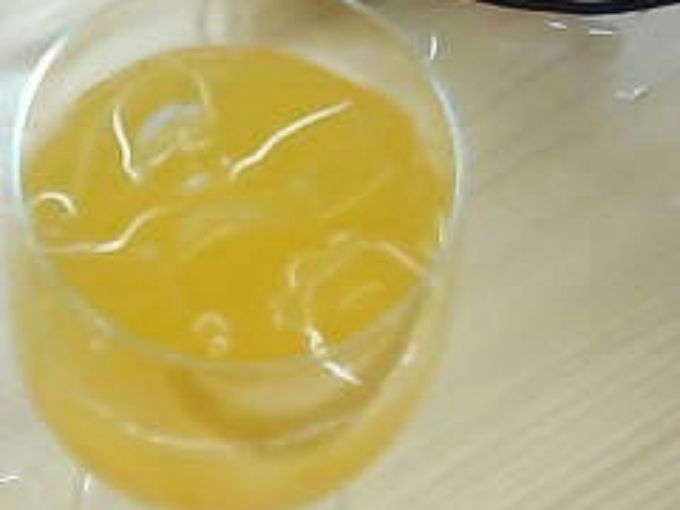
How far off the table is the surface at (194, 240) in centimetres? 18.0 centimetres.
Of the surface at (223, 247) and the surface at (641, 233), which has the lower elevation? The surface at (641, 233).
